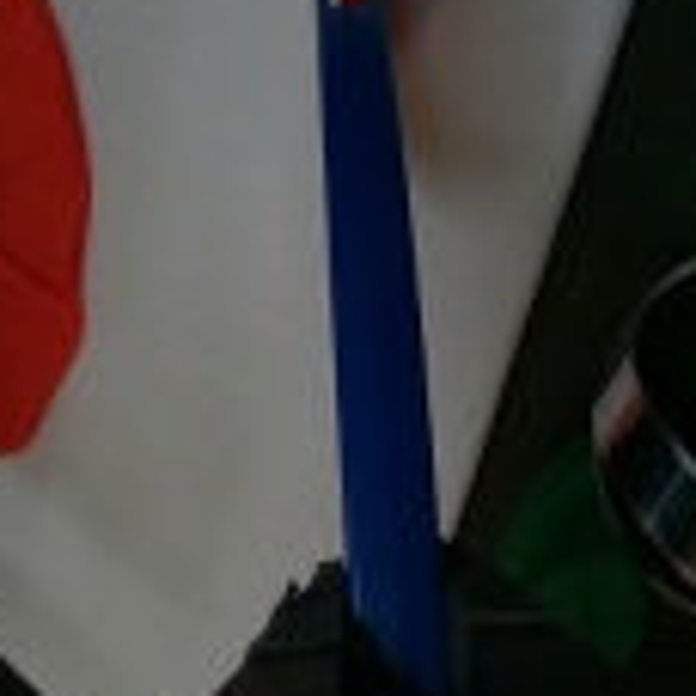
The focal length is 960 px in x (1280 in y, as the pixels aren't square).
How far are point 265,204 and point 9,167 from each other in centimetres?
8.5

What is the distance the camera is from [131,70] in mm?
258

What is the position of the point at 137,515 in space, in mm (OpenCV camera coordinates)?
(-63, 38, 283)

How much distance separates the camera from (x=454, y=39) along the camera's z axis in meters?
0.217

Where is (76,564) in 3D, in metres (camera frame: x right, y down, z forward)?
(-0.086, 0.051, 0.299)

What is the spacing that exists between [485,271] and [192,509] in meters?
0.103

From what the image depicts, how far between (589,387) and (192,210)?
0.108 m

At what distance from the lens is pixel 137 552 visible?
0.286 m

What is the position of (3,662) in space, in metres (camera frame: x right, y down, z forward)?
(-0.120, 0.082, 0.326)

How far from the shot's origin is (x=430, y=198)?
0.225 m

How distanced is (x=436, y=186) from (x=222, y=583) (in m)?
0.107

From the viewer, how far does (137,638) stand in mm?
292

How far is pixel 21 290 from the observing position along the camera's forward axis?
287 mm

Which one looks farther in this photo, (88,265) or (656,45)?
(88,265)

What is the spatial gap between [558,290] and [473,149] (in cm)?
3.0

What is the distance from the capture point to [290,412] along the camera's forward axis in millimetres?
252

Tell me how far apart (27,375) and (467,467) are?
0.462ft

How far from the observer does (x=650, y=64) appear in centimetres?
20.2

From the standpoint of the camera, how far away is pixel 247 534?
265 mm
